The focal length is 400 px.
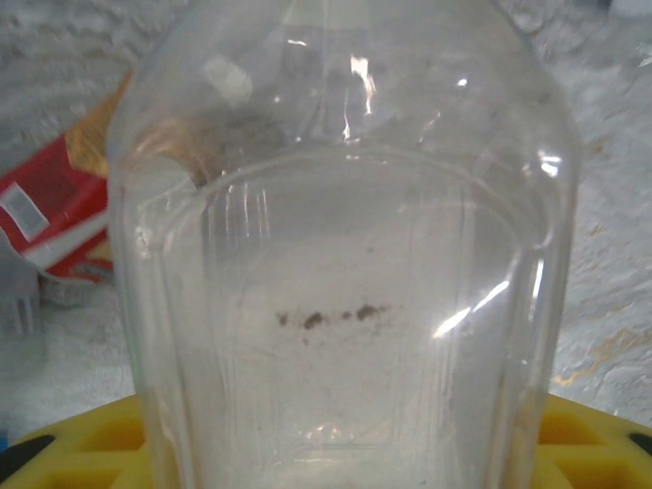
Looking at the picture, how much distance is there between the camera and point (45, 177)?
0.558ft

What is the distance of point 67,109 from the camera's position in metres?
0.232

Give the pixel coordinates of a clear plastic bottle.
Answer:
[346, 265]

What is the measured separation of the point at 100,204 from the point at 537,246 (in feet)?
0.788

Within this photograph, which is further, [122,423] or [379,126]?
[379,126]

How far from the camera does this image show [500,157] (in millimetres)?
248

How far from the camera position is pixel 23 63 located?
23.2 cm

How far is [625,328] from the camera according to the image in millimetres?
230

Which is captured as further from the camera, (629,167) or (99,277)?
(629,167)

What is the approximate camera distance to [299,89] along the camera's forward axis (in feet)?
0.789

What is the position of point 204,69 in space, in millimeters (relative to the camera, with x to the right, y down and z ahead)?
(-75, -104, 236)

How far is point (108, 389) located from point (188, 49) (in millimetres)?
203

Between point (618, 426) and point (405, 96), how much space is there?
216mm

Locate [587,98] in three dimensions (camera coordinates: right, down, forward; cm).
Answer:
(15.3, -8.7, 23.5)

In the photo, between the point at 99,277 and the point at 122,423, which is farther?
the point at 99,277

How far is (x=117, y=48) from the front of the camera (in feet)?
0.766

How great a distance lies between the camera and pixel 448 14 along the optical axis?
0.243m

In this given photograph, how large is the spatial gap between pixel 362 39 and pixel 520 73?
9.9 centimetres
